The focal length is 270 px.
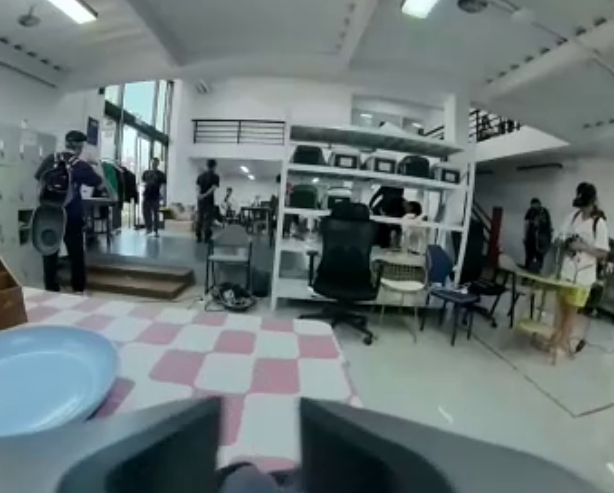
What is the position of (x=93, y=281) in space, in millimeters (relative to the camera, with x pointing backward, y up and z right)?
(-2520, -382, -2426)

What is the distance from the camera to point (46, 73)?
2230 mm

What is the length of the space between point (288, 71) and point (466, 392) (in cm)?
354.0

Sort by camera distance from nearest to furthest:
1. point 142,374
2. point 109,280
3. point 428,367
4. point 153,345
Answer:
point 142,374 → point 153,345 → point 428,367 → point 109,280

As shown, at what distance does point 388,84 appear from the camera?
9.992 ft

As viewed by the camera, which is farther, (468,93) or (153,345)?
(468,93)

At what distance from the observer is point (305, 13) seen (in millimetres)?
2151

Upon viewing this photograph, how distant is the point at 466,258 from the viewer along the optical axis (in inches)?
121.86

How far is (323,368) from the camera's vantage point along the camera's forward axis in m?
0.38

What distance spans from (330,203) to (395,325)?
1.38 metres

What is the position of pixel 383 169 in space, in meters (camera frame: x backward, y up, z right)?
(-2.722, 0.773, 0.772)

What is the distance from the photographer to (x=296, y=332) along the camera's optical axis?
1.615 ft

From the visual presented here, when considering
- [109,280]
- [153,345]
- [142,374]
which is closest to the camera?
[142,374]

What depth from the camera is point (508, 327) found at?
2.83 meters

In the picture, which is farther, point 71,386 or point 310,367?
point 310,367

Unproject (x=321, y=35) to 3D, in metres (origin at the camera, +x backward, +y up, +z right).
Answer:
(-2.514, 2.205, 0.219)

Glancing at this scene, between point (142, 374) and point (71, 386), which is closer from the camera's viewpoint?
point (71, 386)

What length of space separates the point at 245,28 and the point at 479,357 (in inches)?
148.98

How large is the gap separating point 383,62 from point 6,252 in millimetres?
4727

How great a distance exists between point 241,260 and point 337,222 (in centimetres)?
120.7

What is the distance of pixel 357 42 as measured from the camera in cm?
231.9

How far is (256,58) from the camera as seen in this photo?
2859 millimetres

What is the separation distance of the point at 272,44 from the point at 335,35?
707mm
